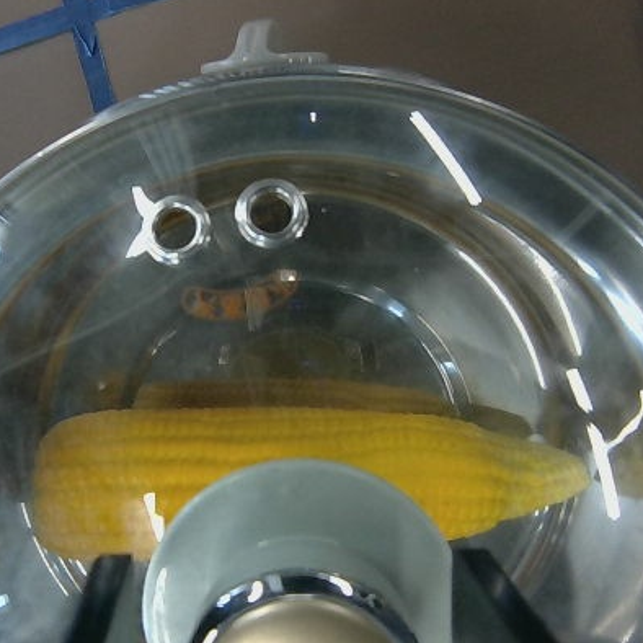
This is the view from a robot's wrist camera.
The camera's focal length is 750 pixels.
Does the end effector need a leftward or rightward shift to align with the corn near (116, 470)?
left
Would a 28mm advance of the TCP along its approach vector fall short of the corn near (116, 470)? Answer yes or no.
yes
